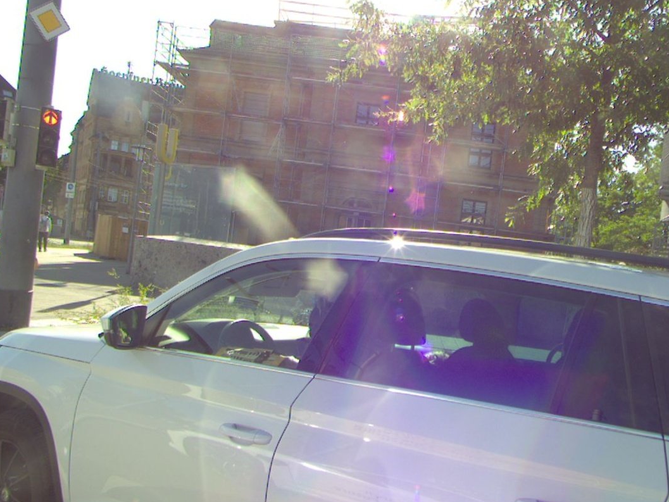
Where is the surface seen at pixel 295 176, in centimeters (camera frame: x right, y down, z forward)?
(-200, -383, 3389)

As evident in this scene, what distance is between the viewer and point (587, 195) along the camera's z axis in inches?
183

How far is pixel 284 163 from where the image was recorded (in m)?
33.0

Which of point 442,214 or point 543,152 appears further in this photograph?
point 442,214

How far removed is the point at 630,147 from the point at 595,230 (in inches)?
30.1

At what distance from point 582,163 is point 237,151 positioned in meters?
30.9

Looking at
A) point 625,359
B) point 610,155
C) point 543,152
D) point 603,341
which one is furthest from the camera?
point 543,152

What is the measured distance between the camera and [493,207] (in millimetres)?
32661

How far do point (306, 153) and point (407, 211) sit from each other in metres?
6.04

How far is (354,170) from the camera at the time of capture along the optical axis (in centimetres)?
3190

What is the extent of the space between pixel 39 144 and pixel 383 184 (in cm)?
2426

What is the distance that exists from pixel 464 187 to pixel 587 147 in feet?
91.1

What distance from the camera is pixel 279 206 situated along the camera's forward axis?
112 ft

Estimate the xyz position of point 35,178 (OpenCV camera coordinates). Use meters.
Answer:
(-4.27, -1.00, 9.55)

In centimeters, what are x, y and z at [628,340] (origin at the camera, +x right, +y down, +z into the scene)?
(81, 23, 163)

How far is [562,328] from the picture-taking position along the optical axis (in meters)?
1.78

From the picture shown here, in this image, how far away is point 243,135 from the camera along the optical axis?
34595mm

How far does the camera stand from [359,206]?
128ft

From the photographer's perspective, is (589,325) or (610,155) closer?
(589,325)

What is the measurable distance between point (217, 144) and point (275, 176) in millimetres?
3447

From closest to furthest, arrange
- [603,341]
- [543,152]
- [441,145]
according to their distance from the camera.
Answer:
[603,341] < [543,152] < [441,145]

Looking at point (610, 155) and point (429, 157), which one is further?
point (429, 157)

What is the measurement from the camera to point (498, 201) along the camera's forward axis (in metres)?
32.5
